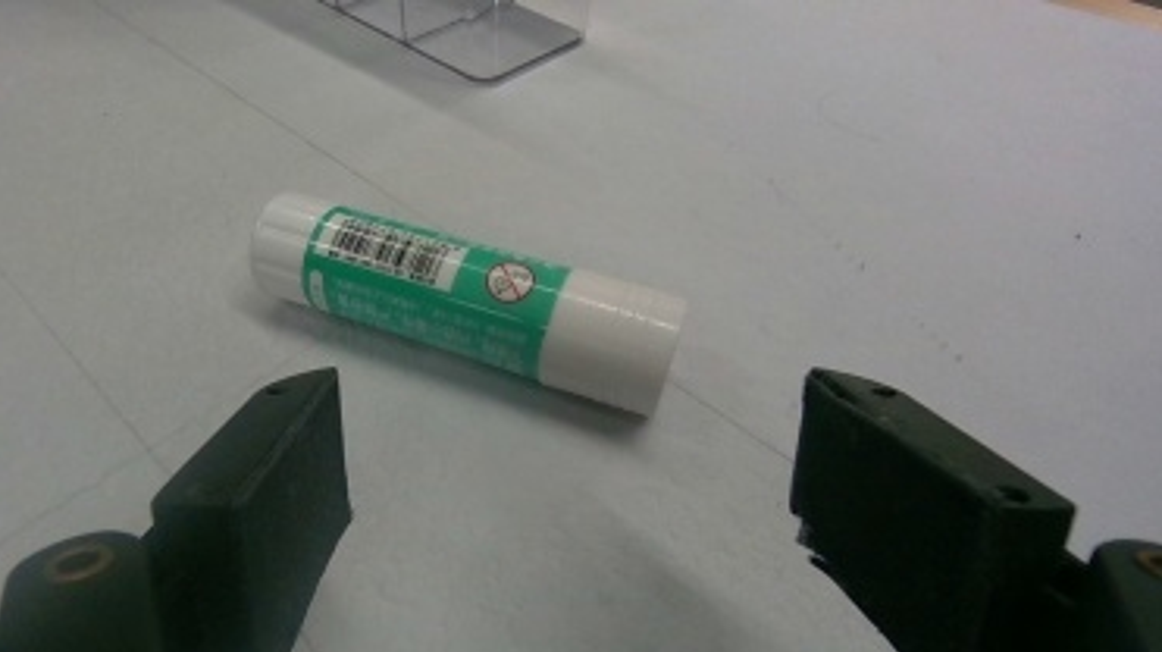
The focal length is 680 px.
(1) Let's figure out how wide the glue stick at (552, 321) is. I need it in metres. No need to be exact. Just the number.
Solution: 0.02
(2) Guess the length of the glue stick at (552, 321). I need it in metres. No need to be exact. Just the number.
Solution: 0.10
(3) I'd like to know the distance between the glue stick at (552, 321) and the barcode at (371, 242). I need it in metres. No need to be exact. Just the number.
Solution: 0.04
